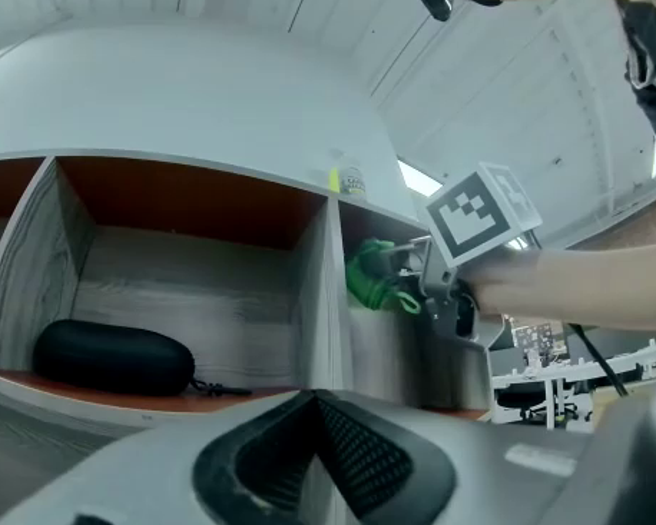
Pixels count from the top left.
| pixel [199, 288] z-depth (cm) | 25 |
| camera depth of pixel [456, 366] (cm) | 31 |
| pixel [252, 331] observed depth (cm) | 26 |
| pixel [321, 105] depth from viewpoint (cm) | 61 |
